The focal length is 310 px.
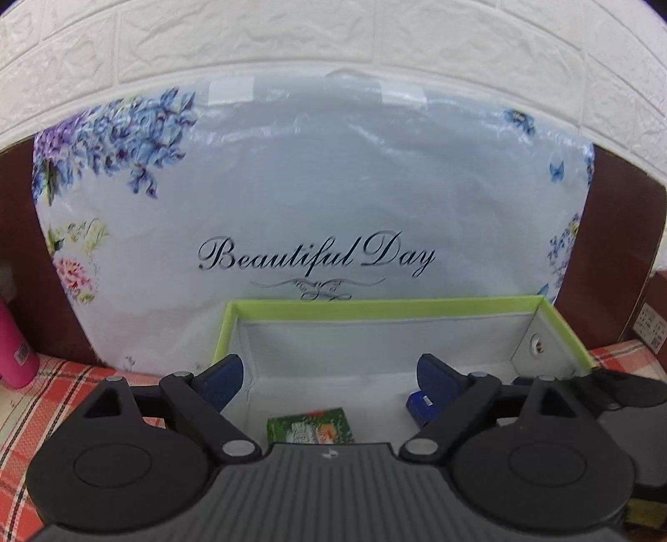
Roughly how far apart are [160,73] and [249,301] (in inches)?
7.45

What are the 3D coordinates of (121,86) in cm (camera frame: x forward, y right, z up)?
(15.9, -15.7, 14.9)

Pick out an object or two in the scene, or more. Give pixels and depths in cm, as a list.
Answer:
- small green floral carton [311, 430]: 21.4 cm
- lime-green cardboard box [384, 305]: 23.4 cm

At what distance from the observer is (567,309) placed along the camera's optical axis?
0.264 meters

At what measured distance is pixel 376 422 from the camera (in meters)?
0.239

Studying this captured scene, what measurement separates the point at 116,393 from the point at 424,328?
0.224 meters

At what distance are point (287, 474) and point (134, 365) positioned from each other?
300 millimetres

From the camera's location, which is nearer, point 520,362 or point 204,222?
point 204,222

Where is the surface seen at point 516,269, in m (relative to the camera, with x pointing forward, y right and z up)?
(0.233, 0.162, 0.011)

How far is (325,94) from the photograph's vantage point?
0.534ft

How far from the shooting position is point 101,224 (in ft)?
0.620

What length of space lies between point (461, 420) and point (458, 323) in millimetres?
193

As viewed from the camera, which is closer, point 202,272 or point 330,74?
point 330,74

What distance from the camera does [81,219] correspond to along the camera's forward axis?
0.183 meters

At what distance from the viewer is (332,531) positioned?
0.038 m

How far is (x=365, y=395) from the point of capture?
0.262 metres

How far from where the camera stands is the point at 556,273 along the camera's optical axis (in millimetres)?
238

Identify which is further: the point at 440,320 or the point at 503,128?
the point at 440,320
